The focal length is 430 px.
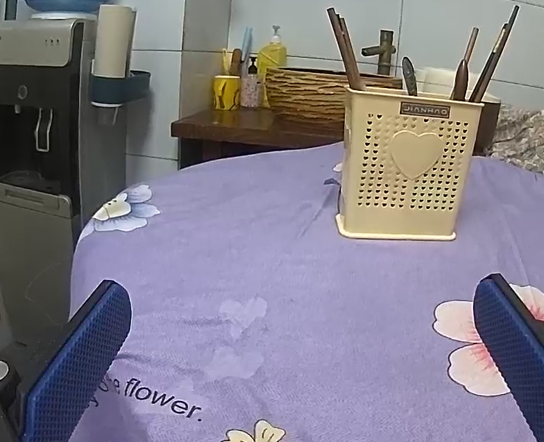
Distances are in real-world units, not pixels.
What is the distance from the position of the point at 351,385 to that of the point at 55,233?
3.068 feet

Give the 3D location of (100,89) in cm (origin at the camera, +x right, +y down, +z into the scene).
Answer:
(-39.7, -28.7, 88.8)

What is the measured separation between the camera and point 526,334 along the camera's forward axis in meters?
0.080

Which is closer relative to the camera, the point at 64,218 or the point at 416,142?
the point at 416,142

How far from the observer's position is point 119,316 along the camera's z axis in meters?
0.106

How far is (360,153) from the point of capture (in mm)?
413

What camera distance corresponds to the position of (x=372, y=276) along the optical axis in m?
0.374

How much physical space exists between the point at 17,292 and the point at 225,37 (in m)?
1.058

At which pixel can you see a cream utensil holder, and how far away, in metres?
[408,171], 0.417 metres

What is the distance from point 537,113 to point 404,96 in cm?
76.7

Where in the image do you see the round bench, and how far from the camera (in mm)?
[370, 388], 243 mm

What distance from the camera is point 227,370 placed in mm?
254

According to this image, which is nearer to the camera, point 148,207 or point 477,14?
point 148,207

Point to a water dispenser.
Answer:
(41, 116)

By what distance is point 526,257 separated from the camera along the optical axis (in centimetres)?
40.1

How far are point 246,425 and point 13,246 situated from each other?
1.061 meters

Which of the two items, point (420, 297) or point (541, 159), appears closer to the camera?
point (420, 297)

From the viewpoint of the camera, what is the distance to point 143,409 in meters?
0.217

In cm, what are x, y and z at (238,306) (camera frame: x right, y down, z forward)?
(-2.6, 6.5, 32.1)

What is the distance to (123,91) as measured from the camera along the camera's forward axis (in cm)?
91.5
